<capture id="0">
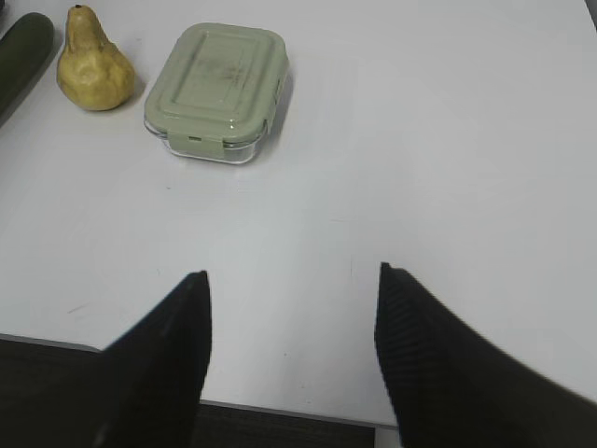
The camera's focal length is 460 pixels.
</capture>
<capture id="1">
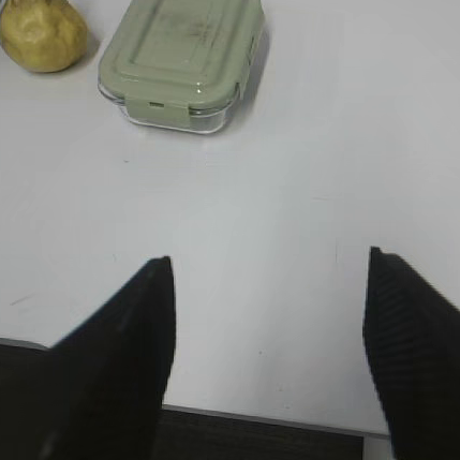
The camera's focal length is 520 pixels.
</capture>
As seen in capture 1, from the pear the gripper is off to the right.
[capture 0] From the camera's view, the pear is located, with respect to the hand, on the left.
